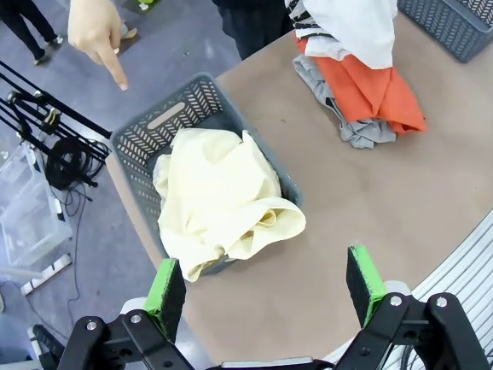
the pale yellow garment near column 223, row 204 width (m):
0.209
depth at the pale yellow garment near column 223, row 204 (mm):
467
